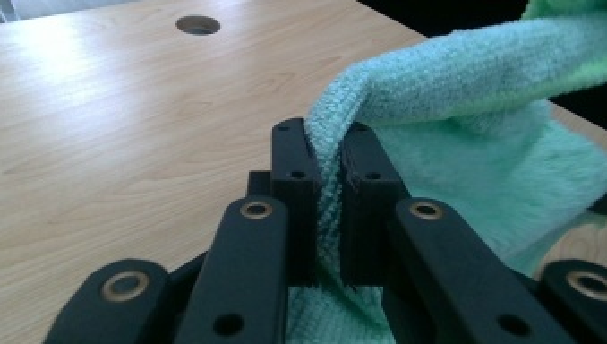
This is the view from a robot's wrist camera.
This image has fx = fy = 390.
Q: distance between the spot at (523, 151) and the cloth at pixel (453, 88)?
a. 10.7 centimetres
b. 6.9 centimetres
b
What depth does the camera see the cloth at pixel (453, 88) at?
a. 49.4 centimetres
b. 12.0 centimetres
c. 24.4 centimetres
b
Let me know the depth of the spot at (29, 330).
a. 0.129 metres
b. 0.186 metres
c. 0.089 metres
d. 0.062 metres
b
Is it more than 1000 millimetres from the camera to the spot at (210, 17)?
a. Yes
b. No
b
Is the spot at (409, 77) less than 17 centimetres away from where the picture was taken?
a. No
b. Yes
b
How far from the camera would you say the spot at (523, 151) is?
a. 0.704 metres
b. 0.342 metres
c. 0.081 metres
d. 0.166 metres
d
